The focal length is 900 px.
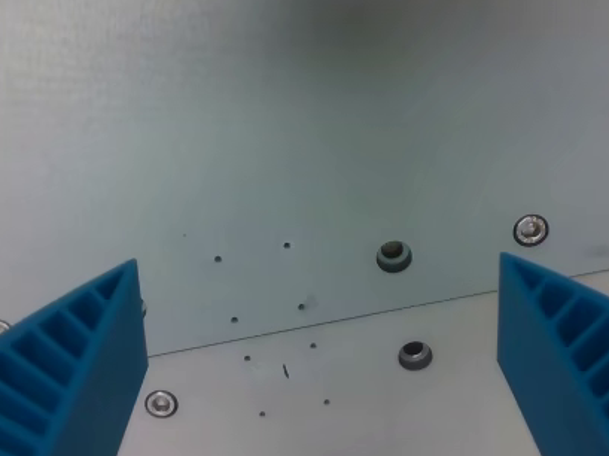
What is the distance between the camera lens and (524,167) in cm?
44.3

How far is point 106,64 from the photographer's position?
0.420 metres

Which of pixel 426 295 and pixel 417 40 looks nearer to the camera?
pixel 417 40

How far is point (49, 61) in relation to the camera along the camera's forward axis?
0.420 meters

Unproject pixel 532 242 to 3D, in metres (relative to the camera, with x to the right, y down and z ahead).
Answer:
(0.116, 0.007, 0.460)

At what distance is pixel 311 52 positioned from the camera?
1.374 feet

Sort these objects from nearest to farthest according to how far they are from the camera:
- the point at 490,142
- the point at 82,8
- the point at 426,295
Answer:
the point at 82,8 → the point at 490,142 → the point at 426,295

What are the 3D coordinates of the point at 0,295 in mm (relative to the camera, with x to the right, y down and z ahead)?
(-156, 35, 468)

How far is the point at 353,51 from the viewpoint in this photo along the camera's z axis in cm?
41.9

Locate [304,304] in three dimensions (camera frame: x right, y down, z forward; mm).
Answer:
(0, 40, 472)

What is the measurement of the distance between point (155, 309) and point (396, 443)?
15.5 centimetres

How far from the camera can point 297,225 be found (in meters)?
0.454

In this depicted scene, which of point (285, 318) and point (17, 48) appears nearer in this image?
point (17, 48)

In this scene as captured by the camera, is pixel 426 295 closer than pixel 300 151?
No

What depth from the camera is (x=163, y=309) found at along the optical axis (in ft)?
1.549

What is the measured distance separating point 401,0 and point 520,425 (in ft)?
0.803

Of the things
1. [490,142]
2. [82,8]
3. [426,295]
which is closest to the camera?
[82,8]

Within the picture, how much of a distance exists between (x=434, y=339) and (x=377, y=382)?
1.56 inches

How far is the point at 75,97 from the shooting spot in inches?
16.79

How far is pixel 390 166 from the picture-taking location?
17.40 inches

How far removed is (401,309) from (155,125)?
0.158 metres

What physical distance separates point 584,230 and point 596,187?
0.077 feet

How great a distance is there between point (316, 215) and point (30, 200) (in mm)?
141
